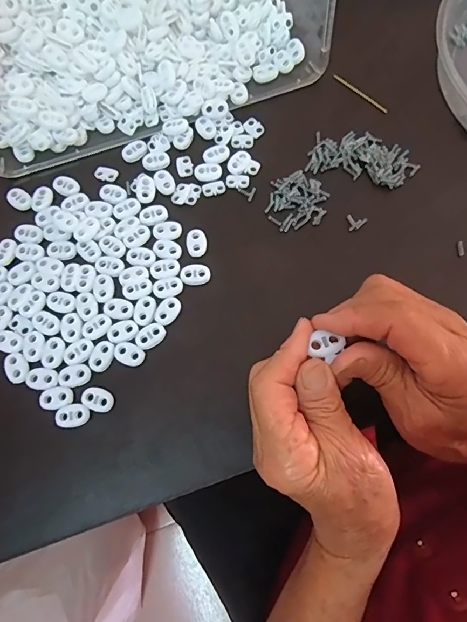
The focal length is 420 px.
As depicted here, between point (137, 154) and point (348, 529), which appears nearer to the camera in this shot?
point (348, 529)

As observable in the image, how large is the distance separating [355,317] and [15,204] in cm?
28.6

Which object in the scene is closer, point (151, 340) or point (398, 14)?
point (151, 340)

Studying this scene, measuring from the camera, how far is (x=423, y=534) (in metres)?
0.286

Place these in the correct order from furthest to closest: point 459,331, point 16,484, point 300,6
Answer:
1. point 300,6
2. point 16,484
3. point 459,331

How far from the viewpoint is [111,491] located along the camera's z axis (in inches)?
10.87

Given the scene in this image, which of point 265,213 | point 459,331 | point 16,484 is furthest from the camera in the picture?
point 265,213

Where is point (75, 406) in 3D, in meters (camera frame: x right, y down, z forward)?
(-0.109, 0.066, 0.289)

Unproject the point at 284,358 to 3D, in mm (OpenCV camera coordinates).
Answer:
(27, 25, 221)

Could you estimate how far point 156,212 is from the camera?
0.334 metres

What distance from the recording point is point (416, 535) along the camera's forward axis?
0.287 metres

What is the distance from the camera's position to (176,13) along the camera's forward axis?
35.4 cm

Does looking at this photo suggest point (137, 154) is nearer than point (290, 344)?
No

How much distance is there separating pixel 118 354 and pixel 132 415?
44 mm

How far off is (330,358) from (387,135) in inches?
9.08

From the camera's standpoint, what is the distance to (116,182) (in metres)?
0.344

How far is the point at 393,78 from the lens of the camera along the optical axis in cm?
36.5

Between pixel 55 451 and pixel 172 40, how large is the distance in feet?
1.118

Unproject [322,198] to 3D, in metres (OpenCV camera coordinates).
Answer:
(0.071, -0.090, 0.337)

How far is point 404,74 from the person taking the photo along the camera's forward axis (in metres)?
0.365

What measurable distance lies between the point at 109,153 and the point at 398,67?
0.858 feet

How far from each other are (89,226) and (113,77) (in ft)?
0.430

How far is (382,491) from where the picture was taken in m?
0.212
